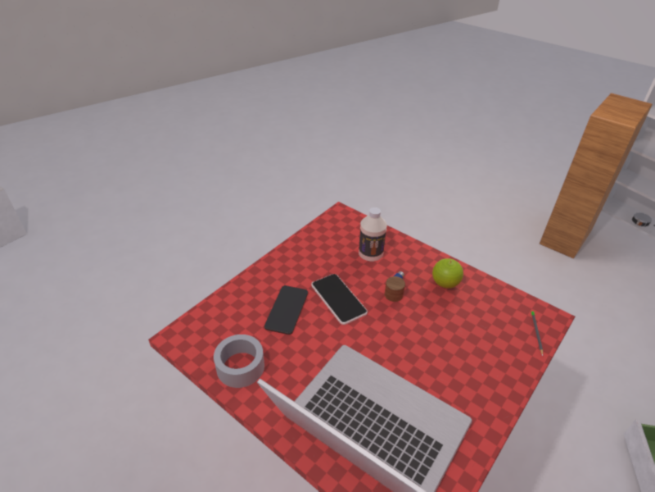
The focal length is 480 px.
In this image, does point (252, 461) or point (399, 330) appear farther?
point (252, 461)

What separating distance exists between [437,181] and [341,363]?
1.988 metres

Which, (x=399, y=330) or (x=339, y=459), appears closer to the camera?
(x=339, y=459)

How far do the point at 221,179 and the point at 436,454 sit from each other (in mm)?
2218

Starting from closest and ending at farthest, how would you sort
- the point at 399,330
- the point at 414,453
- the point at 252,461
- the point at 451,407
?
the point at 414,453
the point at 451,407
the point at 399,330
the point at 252,461

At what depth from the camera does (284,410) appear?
0.900 m

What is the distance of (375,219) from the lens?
1259mm

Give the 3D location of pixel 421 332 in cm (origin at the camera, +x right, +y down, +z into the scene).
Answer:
(22.2, 20.4, 114.3)

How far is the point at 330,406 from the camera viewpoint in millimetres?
980

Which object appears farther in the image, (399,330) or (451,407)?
(399,330)

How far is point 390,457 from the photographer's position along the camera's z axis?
2.964 feet

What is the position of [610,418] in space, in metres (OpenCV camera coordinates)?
(1.003, 0.611, 1.714)

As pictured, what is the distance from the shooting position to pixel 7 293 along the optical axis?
2120 mm

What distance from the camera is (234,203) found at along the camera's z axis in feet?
8.671

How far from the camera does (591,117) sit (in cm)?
197.1

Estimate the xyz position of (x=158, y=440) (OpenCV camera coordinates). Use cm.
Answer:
(-56.9, 65.4, 162.6)

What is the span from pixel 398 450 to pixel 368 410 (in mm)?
97

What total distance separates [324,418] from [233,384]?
0.677 feet

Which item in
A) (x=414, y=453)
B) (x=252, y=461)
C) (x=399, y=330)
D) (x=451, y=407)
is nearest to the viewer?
(x=414, y=453)

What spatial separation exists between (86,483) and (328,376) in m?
1.014

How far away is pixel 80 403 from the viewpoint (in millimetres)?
1724

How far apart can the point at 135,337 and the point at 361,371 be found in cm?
124.4

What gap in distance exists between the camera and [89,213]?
8.387 feet
